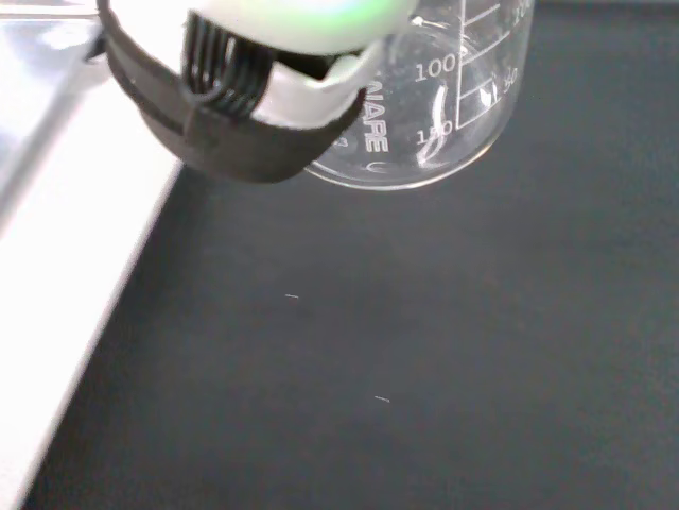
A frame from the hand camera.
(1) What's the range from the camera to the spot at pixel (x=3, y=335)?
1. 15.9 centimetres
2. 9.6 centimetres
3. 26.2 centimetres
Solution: 3
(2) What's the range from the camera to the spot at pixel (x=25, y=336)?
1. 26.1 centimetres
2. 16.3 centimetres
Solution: 1
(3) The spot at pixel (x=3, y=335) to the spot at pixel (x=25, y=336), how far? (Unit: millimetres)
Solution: 9 millimetres
